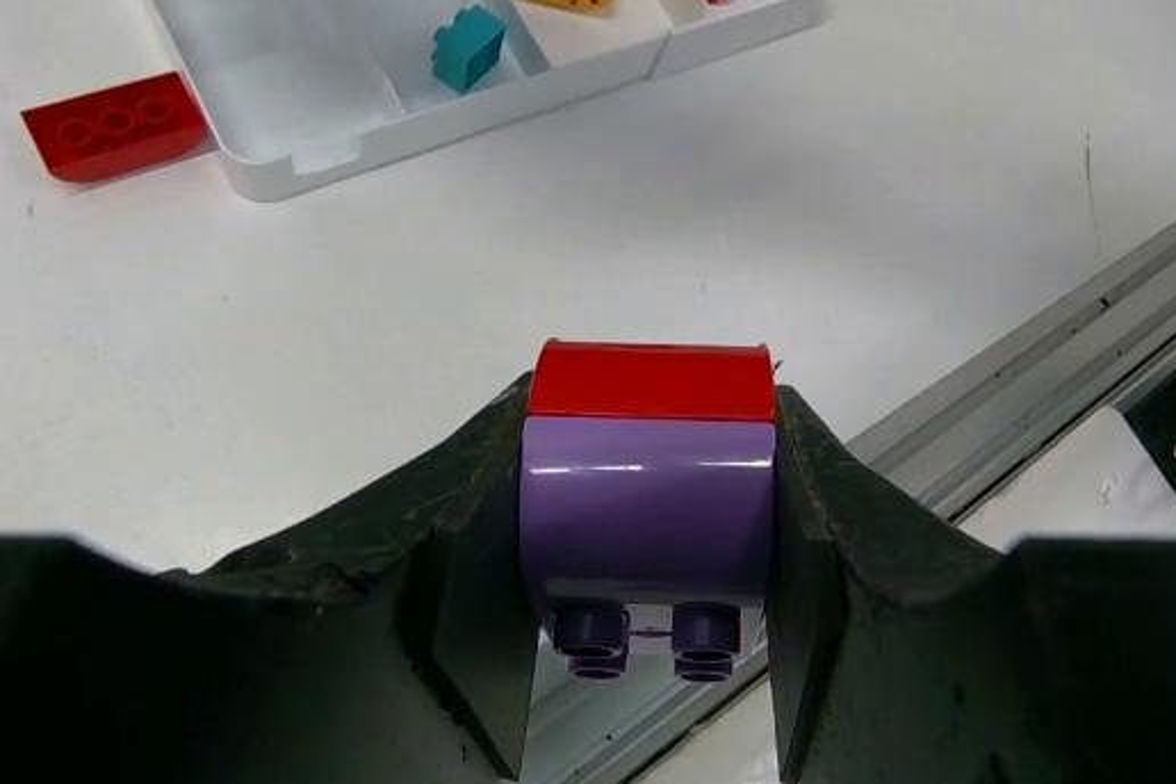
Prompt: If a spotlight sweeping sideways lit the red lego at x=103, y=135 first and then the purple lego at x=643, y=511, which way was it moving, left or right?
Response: Right.

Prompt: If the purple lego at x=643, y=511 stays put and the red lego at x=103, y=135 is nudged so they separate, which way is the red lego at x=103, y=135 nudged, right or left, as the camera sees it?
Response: Left.

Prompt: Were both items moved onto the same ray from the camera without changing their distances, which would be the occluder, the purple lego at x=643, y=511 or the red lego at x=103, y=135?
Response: The purple lego.

